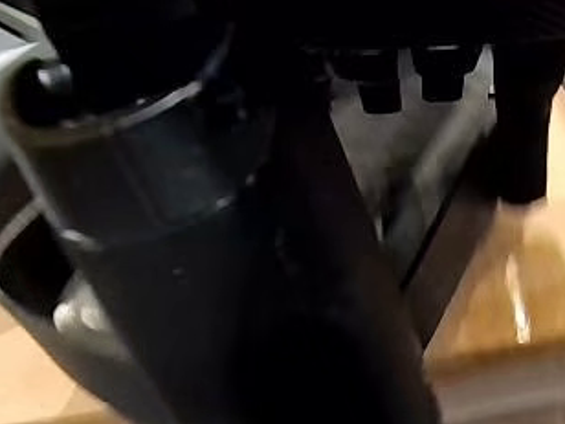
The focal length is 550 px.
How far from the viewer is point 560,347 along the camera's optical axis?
0.113m

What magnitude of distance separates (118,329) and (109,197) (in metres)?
0.017

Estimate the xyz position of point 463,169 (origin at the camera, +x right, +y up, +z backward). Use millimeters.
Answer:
(44, 10, -129)

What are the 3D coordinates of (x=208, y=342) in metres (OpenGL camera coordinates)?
(-0.008, -0.014, -0.063)

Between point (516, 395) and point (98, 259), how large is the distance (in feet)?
0.337

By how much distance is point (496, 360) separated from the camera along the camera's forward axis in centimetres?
11.8

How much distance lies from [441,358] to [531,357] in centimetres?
2.0

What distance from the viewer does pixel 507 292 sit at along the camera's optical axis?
12.6 centimetres

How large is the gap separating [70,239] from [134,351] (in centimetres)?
1.5

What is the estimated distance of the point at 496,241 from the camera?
0.450 feet

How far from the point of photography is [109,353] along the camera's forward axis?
11.7 centimetres

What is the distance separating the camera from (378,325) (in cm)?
6.8

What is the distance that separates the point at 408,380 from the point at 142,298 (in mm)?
36

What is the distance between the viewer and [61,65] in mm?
61

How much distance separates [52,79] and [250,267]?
0.026m

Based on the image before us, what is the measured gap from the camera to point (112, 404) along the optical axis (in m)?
0.129

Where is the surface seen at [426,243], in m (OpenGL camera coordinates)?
(0.033, -0.007, -0.121)

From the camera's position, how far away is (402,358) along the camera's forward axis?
0.237 ft
